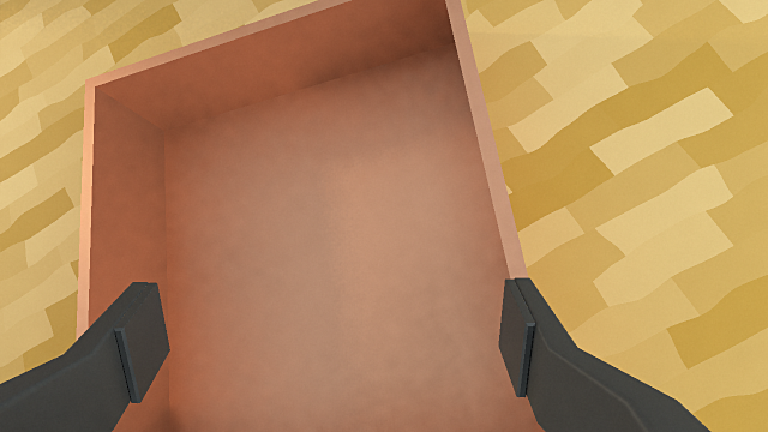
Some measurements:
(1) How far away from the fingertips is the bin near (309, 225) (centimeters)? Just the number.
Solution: 16.2
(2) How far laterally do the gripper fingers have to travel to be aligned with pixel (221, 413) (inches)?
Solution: 2.7 to the left
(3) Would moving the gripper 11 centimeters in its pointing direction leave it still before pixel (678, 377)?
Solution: no
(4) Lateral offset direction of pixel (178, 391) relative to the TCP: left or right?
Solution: left
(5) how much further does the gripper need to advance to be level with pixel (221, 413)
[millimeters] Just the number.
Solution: 103
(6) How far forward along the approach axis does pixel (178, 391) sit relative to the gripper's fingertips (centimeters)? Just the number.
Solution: 11.6
